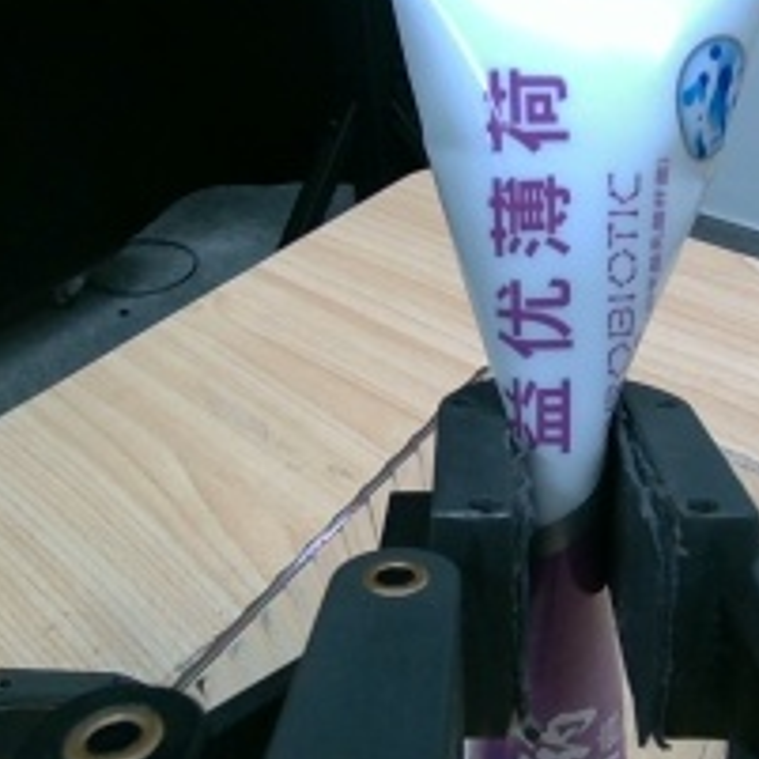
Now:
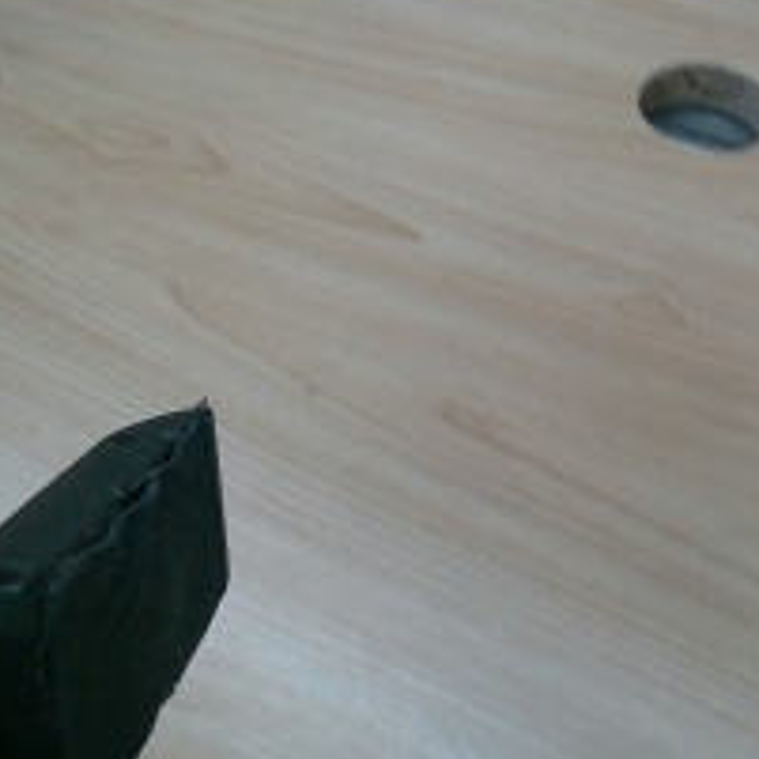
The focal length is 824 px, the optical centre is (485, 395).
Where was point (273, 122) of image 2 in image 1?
out of view
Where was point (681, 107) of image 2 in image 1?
out of view
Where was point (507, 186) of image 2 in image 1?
out of view
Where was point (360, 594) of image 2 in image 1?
out of view
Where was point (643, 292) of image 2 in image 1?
out of view
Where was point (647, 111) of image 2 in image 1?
out of view
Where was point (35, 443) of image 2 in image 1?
out of view
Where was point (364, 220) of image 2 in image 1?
out of view
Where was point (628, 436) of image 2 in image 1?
out of view
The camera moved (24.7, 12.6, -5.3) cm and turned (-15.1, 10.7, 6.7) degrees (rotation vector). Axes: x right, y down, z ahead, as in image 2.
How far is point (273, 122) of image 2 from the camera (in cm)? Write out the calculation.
Same point in image 1: out of view, so can't triangulate
Depth ≈ 28.7 cm
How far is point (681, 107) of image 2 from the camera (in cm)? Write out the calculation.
Same point in image 1: out of view, so can't triangulate
Depth ≈ 30.9 cm
